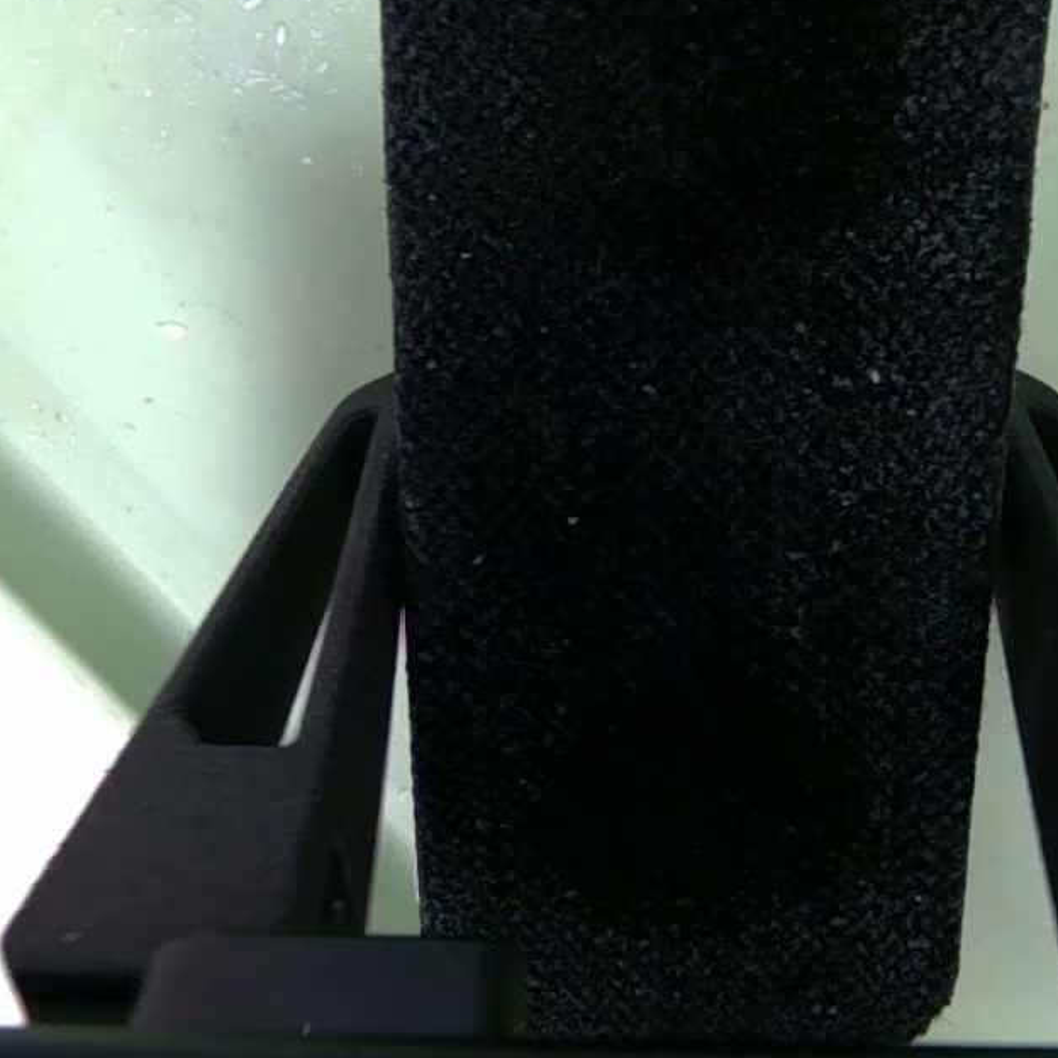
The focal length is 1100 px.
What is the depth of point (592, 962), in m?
0.105
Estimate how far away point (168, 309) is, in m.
0.128
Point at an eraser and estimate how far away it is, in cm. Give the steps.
Pixel: (701, 348)
Edges: (399, 440), (1006, 440)
Apparent span = 1006 − 399 = 607 px
Real span ≈ 5.2 cm
Distance from the camera = focal length × real span / apparent span = 1100 × 5.2 / 607 = 9.4 cm
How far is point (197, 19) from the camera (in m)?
0.119
